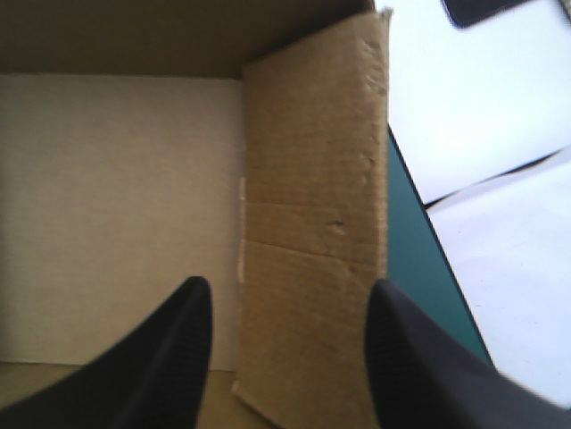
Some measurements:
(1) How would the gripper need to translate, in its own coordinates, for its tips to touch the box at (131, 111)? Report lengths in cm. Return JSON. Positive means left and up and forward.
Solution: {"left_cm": 10.0, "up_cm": 2.2, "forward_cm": 18.1}
